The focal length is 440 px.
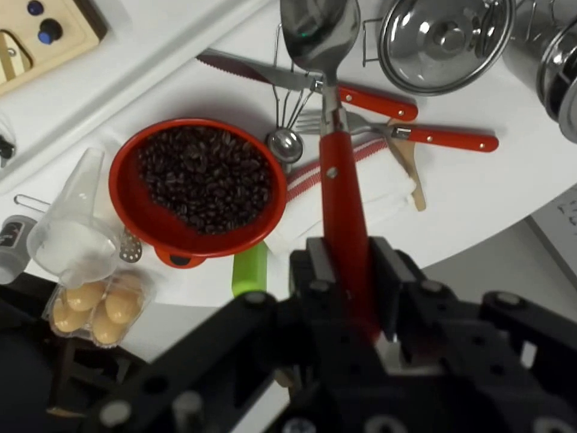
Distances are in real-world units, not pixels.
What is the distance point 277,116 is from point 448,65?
15.0cm

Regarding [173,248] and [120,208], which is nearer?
[120,208]

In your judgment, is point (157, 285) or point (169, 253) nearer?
point (169, 253)

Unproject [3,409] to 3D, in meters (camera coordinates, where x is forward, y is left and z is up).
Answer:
(1.263, 0.846, -0.574)

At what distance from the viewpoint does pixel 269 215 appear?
0.429 meters

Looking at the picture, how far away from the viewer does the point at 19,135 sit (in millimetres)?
410

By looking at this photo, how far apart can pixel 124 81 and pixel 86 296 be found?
249 mm

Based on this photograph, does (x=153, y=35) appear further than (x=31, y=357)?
No

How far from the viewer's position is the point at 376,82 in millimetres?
396

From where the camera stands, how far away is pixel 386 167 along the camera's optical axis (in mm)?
414

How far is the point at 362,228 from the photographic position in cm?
16.4

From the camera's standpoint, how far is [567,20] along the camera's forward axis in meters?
0.316

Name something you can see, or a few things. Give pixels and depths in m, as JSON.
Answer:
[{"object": "spoon", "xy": [341, 192], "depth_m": 0.174}, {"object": "fork", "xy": [445, 138], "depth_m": 0.423}, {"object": "knife", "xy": [372, 101], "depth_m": 0.394}]

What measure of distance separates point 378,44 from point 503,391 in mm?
305

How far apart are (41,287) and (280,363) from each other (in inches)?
77.30

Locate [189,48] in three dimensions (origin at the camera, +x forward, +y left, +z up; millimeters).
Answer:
(340, 78, 131)

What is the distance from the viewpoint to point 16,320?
6.050ft

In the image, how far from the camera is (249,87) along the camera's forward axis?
393 mm
